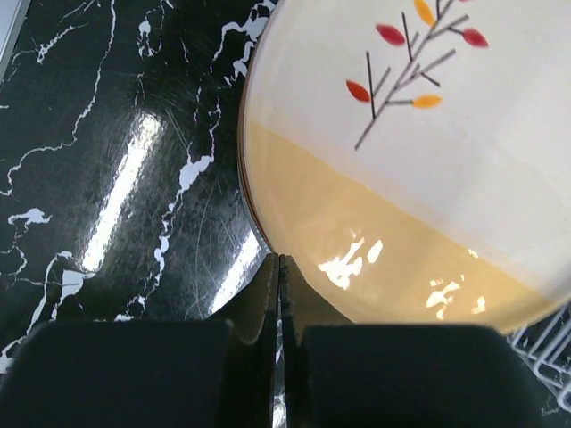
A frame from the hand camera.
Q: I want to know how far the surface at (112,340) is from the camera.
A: about 3.3 cm
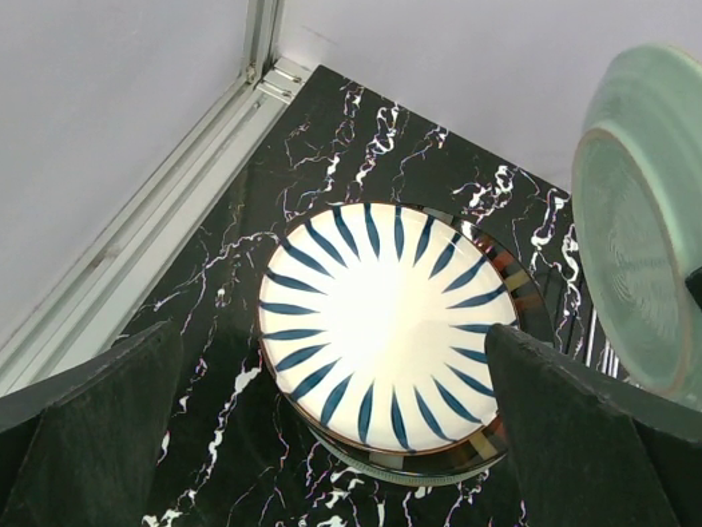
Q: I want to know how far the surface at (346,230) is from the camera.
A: about 42.5 cm
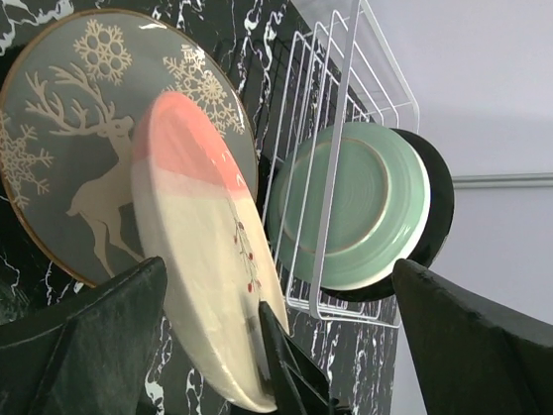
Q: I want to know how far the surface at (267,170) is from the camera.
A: about 51.3 cm
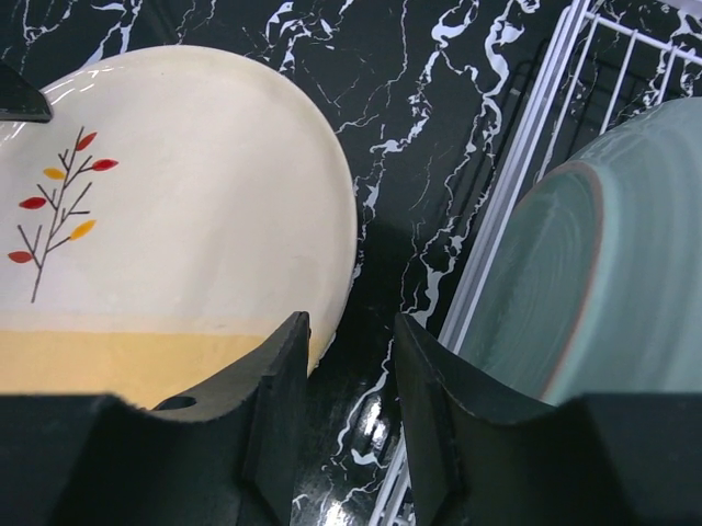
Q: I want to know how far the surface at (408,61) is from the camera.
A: about 31.1 cm
